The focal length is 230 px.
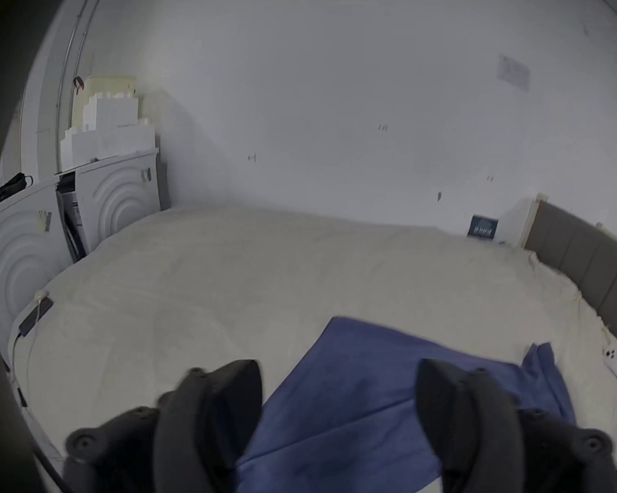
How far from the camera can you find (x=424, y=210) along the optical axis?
1.063 m

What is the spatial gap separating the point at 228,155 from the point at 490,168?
4.561 ft

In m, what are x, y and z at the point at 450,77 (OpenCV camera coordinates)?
(0.637, -0.835, 0.766)

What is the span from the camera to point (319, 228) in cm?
95.3

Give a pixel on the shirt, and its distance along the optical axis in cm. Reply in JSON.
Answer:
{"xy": [349, 422], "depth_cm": 26.7}

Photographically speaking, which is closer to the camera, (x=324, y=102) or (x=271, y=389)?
(x=271, y=389)

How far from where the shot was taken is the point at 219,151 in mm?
1175

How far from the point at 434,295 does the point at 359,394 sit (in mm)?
368

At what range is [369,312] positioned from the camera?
0.491 metres

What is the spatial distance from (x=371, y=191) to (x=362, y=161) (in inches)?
6.06

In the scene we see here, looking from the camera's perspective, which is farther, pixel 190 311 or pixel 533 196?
pixel 533 196

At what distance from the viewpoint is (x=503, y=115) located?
2.476ft

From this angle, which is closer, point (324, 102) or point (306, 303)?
point (306, 303)

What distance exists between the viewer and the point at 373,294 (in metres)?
0.551

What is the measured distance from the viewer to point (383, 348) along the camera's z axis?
0.391m

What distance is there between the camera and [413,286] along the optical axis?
0.587 meters

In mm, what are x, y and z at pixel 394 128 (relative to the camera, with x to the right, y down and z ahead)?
(388, -566, 947)

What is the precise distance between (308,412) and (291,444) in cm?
5.7
